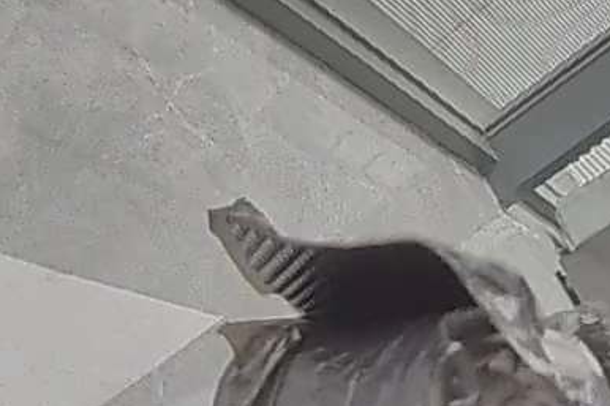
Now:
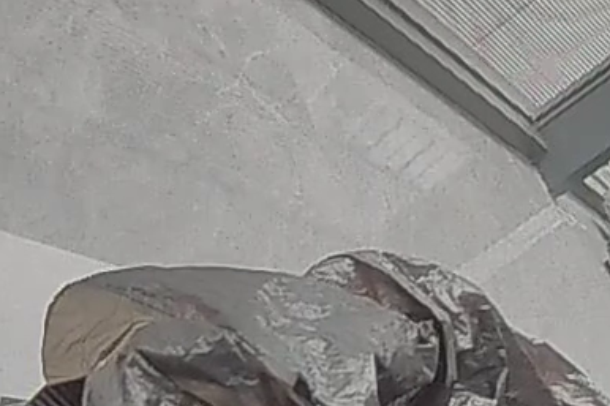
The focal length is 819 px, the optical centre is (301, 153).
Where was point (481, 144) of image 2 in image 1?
[427, 157]
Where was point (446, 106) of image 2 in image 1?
[394, 117]
